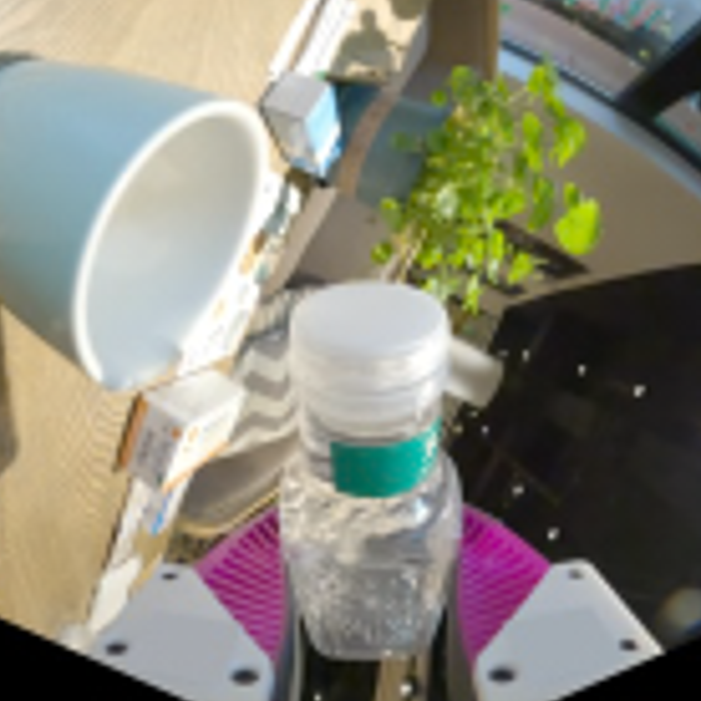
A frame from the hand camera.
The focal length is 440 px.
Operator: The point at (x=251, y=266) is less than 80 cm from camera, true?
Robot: Yes.
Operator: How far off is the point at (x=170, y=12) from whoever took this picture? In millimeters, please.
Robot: ~147 mm.
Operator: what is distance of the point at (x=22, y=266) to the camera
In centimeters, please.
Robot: ~8.1 cm.
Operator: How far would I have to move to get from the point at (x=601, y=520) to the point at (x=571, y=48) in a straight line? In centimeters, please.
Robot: ~329.5 cm.
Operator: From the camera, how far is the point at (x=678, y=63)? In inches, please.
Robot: ~34.0 in.
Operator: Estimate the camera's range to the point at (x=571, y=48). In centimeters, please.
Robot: ~119.6 cm.
